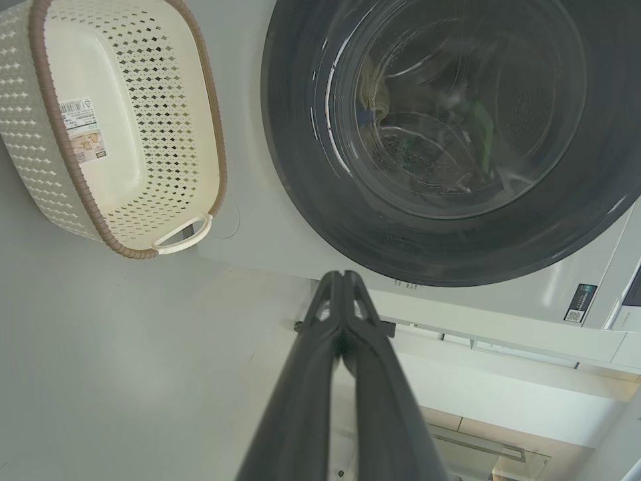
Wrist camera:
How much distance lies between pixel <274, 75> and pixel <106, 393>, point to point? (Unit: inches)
approx. 22.1 in
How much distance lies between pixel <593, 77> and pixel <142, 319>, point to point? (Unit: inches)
approx. 29.9 in
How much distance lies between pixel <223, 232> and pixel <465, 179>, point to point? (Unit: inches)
approx. 15.9 in
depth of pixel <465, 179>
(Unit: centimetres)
approx. 44.1 cm
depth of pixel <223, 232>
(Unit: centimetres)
approx. 58.1 cm
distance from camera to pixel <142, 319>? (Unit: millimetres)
approx. 608 mm
